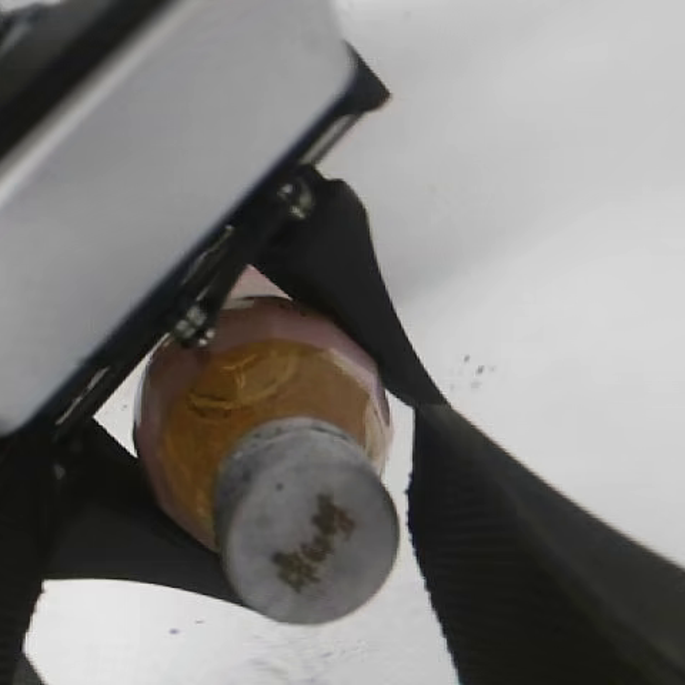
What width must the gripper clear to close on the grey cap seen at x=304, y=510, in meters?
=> The physical width of the grey cap seen at x=304, y=510 comes out to 0.029 m.
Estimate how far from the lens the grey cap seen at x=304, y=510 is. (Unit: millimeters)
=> From the viewpoint of this photo, the grey cap seen at x=304, y=510 is 116 mm away.
